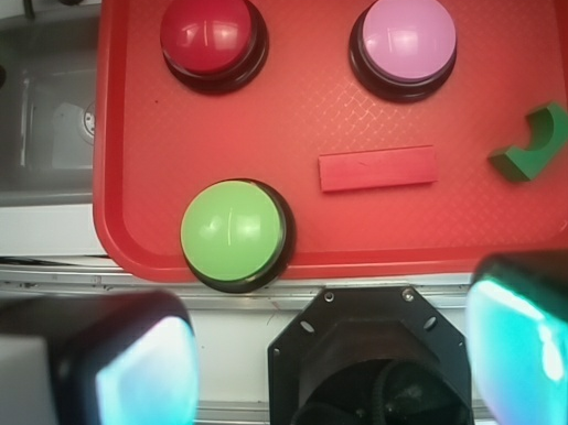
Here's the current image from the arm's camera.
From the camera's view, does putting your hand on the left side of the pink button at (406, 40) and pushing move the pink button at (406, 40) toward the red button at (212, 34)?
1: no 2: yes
1: no
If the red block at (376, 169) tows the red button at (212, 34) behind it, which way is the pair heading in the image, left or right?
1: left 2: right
2: right
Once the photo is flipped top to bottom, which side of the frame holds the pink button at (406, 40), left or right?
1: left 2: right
2: right
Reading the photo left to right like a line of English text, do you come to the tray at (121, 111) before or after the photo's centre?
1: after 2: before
2: before
